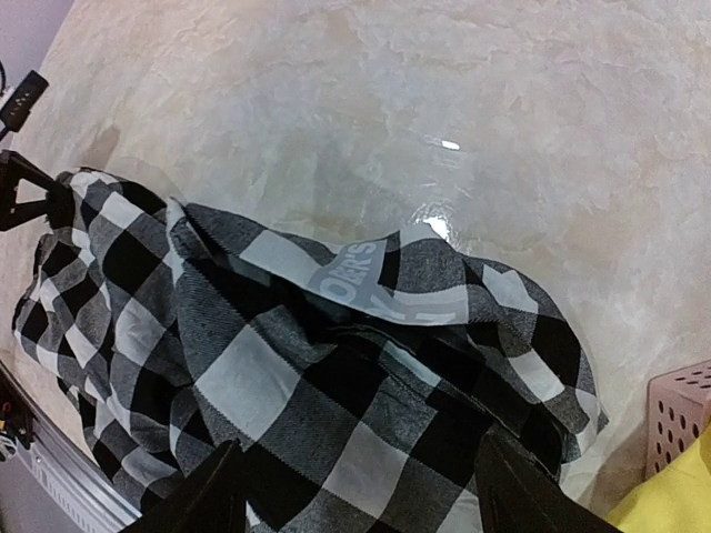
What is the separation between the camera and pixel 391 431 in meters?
0.194

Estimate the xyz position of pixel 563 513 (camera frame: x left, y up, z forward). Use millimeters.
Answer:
(-39, -47, 53)

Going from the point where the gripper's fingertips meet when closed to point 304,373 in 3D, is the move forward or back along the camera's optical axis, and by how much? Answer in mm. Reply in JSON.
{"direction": "forward", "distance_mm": 83}

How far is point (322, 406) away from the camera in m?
0.174

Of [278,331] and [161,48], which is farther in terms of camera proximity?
[161,48]

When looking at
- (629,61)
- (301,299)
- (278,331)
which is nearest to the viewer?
(278,331)

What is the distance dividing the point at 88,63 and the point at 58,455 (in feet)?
1.705

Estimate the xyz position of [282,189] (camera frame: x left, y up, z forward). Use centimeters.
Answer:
(5.5, 5.6, 27.5)

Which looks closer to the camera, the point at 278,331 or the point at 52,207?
the point at 278,331

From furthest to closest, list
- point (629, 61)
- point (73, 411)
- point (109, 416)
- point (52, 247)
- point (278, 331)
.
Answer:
point (73, 411) > point (52, 247) > point (109, 416) > point (629, 61) > point (278, 331)

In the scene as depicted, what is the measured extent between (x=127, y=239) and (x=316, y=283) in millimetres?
177

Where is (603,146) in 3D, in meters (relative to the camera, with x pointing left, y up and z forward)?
(-0.171, 0.083, 0.216)

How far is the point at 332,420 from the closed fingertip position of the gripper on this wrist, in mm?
86

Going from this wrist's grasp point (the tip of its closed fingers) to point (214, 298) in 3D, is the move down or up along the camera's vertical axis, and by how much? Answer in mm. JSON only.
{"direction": "up", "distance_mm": 38}

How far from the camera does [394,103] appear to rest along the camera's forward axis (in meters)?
0.257

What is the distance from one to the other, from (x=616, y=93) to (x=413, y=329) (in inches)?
8.94

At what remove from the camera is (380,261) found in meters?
0.200

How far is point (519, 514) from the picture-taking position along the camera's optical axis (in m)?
0.065

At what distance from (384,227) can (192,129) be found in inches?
7.82

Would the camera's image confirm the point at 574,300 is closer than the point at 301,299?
No

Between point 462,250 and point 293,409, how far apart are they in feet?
0.470

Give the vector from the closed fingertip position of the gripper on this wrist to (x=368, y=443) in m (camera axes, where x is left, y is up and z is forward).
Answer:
(-0.005, -0.040, 0.089)

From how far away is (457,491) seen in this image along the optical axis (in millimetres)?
181

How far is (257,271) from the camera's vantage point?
166mm

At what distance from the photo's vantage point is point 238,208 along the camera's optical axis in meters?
0.284

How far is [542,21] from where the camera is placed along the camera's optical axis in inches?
9.09

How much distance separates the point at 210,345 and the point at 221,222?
0.190 feet
